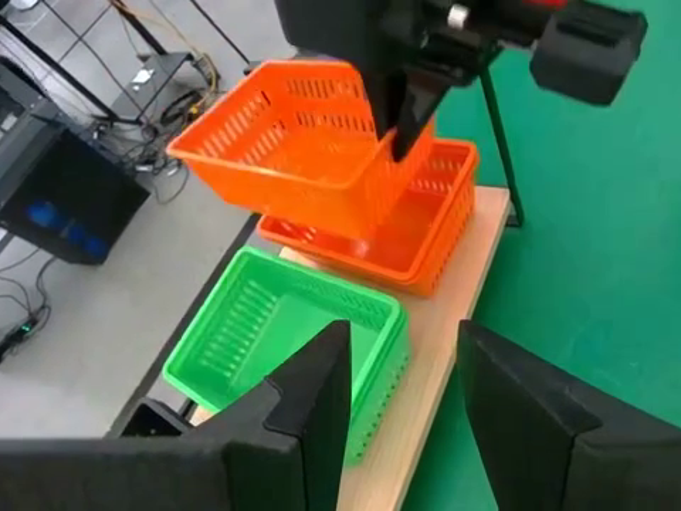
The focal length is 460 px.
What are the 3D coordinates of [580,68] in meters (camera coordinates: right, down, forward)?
(0.084, -0.065, 0.155)

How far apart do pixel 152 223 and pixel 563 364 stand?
2.207 m

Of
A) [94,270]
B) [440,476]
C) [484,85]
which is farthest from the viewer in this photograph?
[94,270]

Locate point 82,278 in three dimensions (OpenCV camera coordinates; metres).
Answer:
(-1.243, 0.114, 2.286)

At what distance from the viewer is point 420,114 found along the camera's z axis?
226 millimetres

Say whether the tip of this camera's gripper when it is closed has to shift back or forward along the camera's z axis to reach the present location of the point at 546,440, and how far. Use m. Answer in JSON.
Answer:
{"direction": "back", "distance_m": 0.046}

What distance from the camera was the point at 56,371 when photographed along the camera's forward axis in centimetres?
201.1

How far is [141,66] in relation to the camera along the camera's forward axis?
2977 mm

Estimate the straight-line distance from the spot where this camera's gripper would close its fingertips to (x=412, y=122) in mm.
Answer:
155

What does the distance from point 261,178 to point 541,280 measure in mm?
234

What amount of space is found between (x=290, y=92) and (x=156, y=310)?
173.9 centimetres

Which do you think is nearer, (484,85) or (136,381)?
(484,85)

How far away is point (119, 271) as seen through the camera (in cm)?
216.8

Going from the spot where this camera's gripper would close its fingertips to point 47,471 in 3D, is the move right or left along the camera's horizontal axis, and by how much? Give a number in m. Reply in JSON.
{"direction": "left", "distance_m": 0.039}

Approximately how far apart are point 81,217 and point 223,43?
1.384m

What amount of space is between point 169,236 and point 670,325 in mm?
2093

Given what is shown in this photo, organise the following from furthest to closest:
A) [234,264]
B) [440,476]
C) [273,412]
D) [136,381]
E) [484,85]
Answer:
1. [136,381]
2. [234,264]
3. [440,476]
4. [484,85]
5. [273,412]

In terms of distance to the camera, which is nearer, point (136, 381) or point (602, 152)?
point (602, 152)

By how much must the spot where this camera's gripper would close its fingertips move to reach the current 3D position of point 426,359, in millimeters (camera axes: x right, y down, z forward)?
(44, 53, 212)

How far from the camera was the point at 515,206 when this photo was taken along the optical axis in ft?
1.207

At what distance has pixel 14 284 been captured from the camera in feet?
8.298

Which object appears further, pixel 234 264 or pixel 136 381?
pixel 136 381

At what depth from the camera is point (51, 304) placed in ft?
7.526

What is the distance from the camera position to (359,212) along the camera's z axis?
0.261 metres

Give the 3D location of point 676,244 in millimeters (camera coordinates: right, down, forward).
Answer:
(248, -8, 323)

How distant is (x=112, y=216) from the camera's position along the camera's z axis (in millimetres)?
2278

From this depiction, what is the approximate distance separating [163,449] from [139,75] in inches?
128.86
